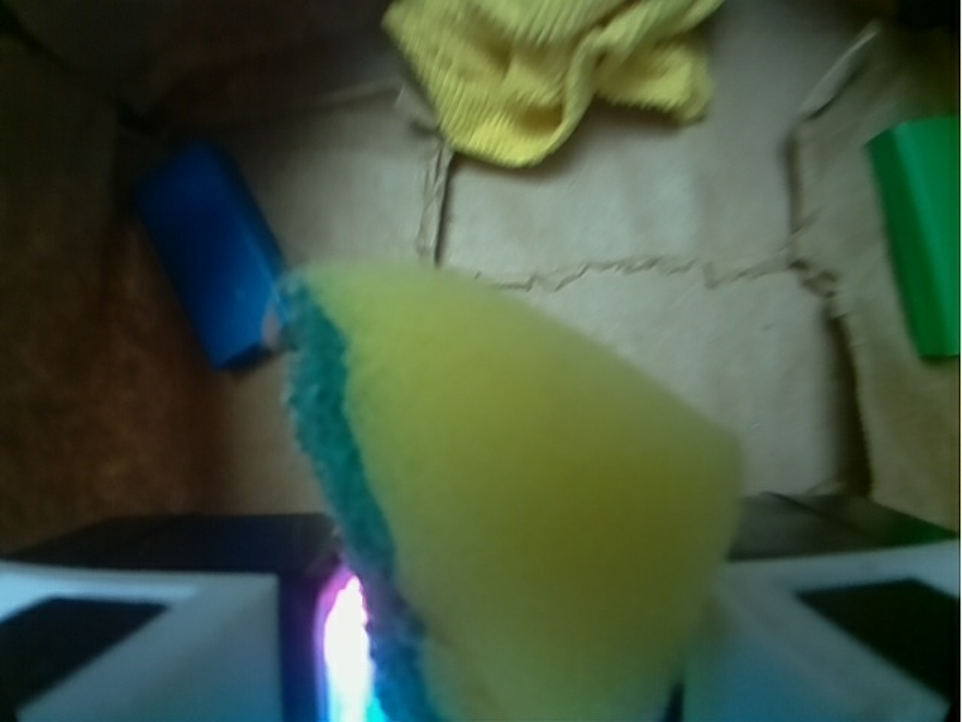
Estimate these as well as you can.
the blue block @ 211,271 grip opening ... 3.3 cm
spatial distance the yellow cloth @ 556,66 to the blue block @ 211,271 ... 10.9 cm
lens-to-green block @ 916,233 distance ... 12.0 cm
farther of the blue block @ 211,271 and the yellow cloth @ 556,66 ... the blue block
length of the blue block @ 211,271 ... 6.6 cm
